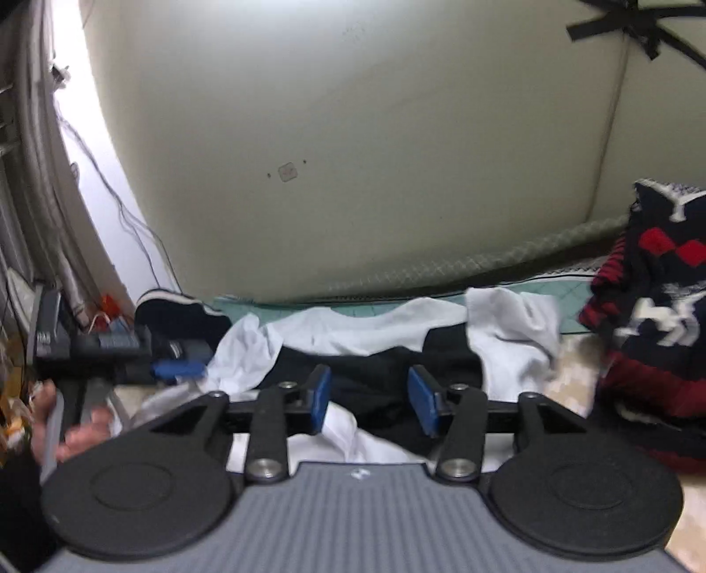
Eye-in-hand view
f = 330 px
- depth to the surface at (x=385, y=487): 0.053 m
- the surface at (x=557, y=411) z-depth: 0.073 m
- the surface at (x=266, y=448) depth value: 0.063 m
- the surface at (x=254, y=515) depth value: 0.044 m
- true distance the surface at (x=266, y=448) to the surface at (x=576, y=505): 0.064 m
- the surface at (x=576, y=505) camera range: 0.040 m
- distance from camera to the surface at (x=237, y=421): 0.081 m
